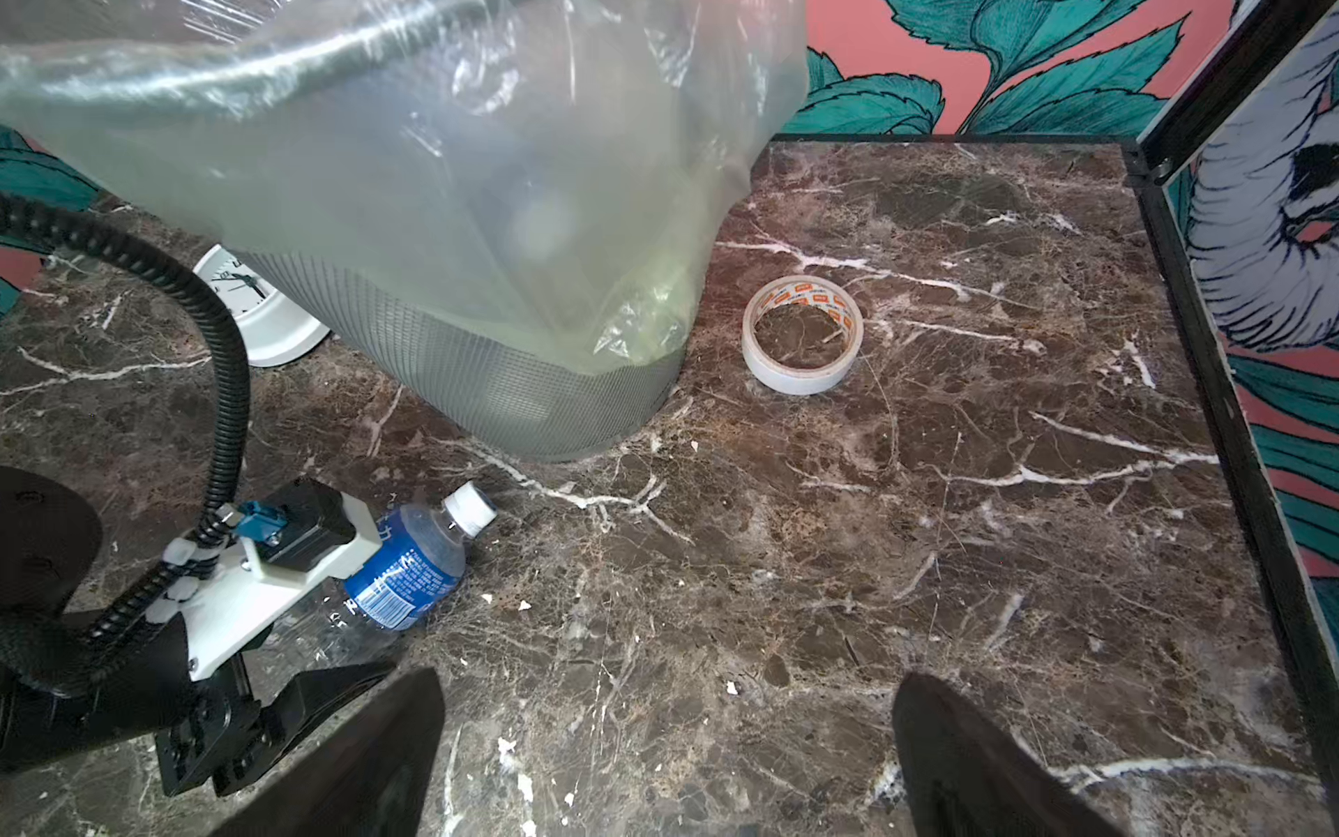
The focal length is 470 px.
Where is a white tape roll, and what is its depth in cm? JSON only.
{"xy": [816, 291], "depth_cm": 38.6}
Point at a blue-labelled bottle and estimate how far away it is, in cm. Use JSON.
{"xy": [341, 629], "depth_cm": 33.5}
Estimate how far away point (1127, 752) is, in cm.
26.5
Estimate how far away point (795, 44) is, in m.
0.148
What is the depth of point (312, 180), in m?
0.116
